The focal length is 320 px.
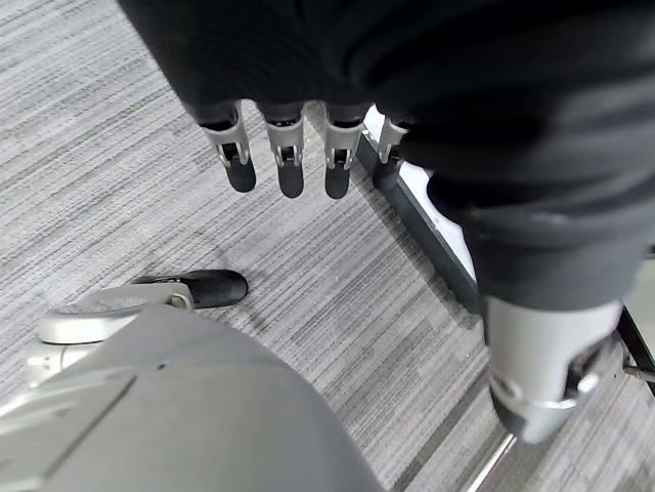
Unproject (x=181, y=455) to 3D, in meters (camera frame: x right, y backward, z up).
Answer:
(-0.045, -0.095, -0.056)

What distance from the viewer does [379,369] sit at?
69.9 cm

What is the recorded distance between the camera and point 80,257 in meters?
0.529

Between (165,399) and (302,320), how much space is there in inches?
20.78

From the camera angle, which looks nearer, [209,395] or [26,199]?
[209,395]

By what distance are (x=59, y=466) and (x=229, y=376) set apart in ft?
0.188

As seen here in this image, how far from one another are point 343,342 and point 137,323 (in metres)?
0.515

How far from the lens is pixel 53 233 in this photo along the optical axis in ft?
1.700

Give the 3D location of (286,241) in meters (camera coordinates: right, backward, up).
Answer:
(-0.098, -0.641, 0.048)

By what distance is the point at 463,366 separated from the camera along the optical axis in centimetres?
77.7

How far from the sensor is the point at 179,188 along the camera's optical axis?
22.88 inches

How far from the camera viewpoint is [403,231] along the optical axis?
73.5 cm

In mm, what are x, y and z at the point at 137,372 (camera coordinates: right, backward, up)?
(-86, -141, -47)

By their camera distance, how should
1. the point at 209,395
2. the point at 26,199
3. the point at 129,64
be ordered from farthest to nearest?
the point at 129,64, the point at 26,199, the point at 209,395

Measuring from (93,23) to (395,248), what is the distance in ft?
2.289

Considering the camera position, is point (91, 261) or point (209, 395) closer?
point (209, 395)

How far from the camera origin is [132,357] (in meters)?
0.154

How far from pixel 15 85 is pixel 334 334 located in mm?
694

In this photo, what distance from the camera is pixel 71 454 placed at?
0.319ft

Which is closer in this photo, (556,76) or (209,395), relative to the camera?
(556,76)

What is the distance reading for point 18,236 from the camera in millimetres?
502

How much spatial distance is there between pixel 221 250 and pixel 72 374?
0.475 meters

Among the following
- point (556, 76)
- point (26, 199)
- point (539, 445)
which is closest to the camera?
point (556, 76)
